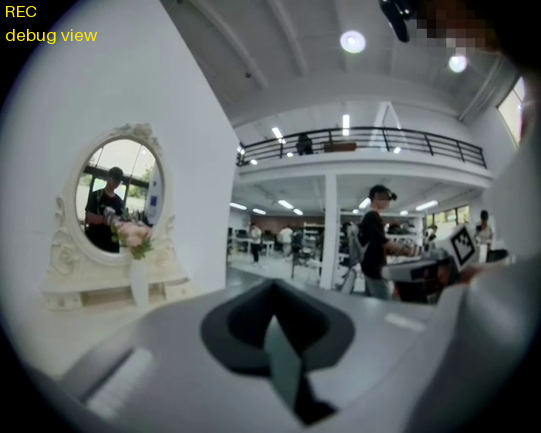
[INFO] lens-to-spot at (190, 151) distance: 2.4 ft
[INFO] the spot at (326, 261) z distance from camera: 7.7 ft
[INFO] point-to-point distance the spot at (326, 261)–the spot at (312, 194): 8.5 ft
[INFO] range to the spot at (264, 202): 17.7 ft
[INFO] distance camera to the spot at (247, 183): 11.3 ft
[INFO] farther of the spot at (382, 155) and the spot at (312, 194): the spot at (312, 194)
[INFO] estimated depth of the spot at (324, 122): 13.7 ft
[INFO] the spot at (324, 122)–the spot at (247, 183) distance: 13.2 ft
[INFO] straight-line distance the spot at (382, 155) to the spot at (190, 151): 10.9 ft
